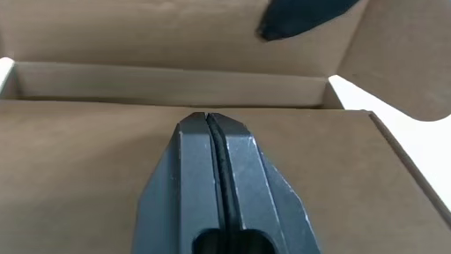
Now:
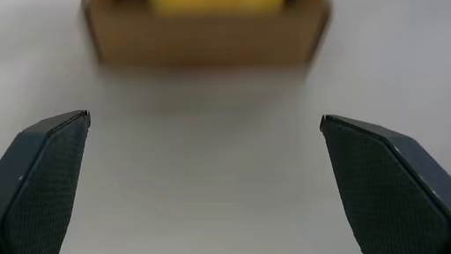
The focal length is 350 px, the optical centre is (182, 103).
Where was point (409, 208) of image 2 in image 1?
on the gripper
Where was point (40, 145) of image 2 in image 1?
on the gripper
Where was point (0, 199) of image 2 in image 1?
on the gripper
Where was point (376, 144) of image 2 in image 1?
on the gripper
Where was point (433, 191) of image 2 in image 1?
on the gripper
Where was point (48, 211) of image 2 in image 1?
on the gripper
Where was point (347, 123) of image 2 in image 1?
on the gripper
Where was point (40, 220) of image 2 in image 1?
on the gripper
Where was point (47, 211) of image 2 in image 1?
on the gripper
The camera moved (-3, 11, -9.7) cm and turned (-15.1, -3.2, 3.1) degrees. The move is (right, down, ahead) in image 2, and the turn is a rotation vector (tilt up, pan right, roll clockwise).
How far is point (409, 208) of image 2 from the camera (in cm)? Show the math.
Same point in image 1: it moves with the camera, so can't triangulate
Depth ≈ 6.5 cm
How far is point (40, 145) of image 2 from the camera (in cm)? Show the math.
Same point in image 1: it moves with the camera, so can't triangulate
Depth ≈ 7.0 cm
